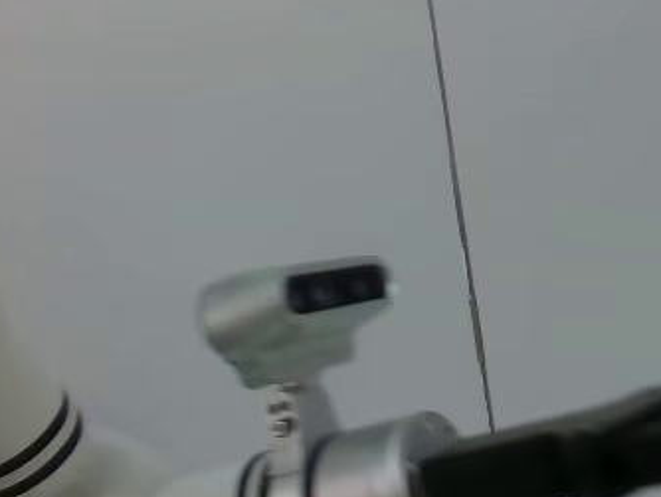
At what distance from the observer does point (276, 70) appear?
811mm

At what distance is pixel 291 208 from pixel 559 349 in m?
0.208

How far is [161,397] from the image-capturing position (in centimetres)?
80.7

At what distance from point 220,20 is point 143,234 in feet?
0.496

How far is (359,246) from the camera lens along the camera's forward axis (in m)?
0.812

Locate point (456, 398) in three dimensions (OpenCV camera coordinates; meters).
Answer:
(0.086, 0.103, 0.815)

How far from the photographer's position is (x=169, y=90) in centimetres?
80.7

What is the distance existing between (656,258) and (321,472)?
402 mm

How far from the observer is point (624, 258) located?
82.1 cm

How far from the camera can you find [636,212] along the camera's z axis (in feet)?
2.697

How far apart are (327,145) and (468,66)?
11.2 centimetres

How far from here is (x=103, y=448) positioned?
1.825ft

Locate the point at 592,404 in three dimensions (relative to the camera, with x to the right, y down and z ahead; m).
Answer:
(0.181, 0.109, 0.819)

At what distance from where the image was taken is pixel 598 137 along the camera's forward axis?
822 millimetres

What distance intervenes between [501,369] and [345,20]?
0.261m

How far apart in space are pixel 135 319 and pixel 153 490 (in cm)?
26.0

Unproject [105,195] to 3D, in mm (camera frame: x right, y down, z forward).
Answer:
(-147, -35, 806)

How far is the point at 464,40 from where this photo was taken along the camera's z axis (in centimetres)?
81.9
